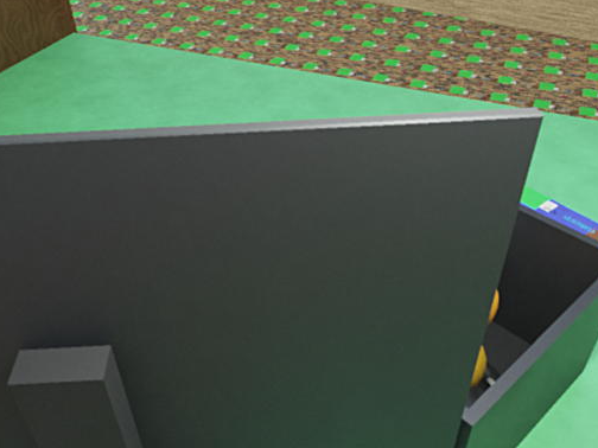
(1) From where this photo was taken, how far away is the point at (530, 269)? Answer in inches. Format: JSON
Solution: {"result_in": 26.2}
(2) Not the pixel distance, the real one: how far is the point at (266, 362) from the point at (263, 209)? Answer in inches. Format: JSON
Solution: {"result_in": 4.8}
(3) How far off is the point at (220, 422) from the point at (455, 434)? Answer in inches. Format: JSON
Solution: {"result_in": 6.8}
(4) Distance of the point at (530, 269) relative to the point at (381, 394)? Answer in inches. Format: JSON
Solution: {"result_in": 12.8}
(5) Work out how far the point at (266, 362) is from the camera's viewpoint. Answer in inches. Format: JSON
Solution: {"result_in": 15.2}
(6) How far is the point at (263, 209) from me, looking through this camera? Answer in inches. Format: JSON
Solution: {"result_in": 12.1}
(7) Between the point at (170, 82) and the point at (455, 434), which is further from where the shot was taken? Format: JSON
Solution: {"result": "point at (170, 82)"}
